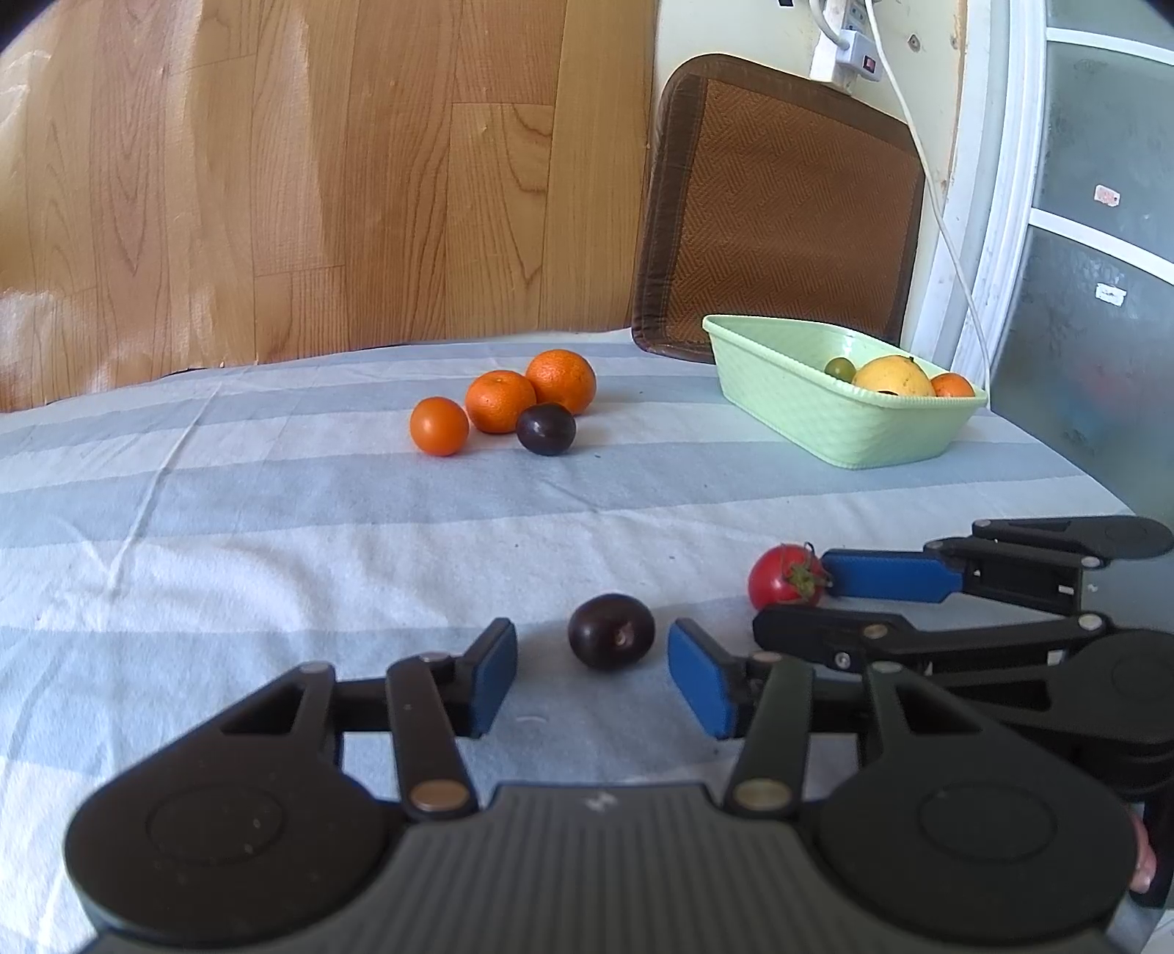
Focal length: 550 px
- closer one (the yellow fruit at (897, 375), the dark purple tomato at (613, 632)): The dark purple tomato.
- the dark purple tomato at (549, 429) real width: 0.03m.
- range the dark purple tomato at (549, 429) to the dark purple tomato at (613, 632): 0.14m.
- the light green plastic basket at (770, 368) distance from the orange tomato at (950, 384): 0.14m.
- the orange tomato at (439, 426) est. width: 0.03m.
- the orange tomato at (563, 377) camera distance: 0.30m.
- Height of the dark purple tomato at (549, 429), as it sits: 0.02m.
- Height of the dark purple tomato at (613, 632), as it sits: 0.02m.
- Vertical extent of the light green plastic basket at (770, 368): 0.05m.
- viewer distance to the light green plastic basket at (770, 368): 0.31m.
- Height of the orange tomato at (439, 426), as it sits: 0.03m.
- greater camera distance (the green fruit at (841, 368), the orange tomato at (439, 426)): The green fruit.
